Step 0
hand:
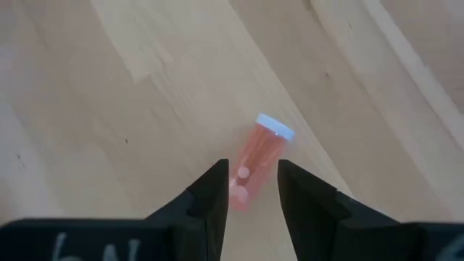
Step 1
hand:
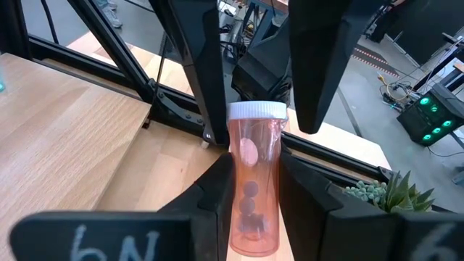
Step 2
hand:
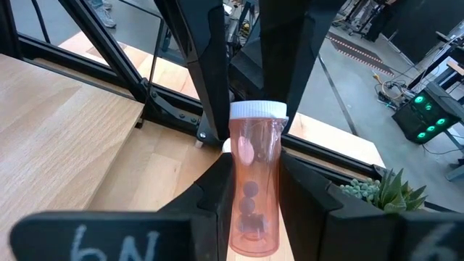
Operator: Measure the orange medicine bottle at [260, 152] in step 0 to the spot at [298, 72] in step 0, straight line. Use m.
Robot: 0.066 m
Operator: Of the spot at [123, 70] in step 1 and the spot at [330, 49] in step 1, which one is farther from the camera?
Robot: the spot at [123, 70] in step 1
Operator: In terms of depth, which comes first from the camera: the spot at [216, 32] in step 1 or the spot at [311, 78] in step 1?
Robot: the spot at [216, 32] in step 1
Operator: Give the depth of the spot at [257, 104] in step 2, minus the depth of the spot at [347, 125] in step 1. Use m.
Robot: -2.226 m
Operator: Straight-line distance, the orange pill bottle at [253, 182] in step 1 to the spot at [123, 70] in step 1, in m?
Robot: 0.311 m
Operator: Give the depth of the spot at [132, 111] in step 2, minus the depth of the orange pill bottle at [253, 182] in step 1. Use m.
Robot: 0.236 m
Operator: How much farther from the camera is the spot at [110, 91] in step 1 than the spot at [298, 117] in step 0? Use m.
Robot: 0.169 m
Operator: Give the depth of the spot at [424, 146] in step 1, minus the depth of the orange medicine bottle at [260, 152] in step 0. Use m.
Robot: 2.520 m
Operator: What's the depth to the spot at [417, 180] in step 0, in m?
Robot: 0.160 m
